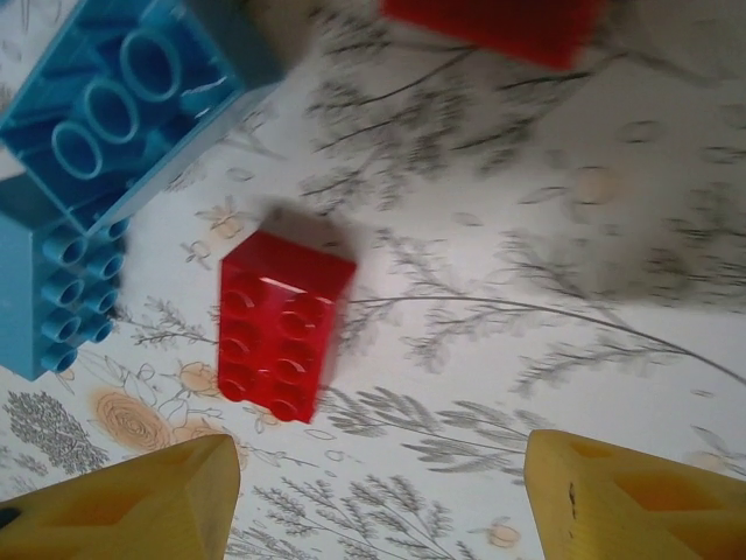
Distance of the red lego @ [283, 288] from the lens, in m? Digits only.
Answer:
0.11
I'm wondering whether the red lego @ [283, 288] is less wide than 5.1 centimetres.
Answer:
yes
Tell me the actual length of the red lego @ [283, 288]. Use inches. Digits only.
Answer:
2
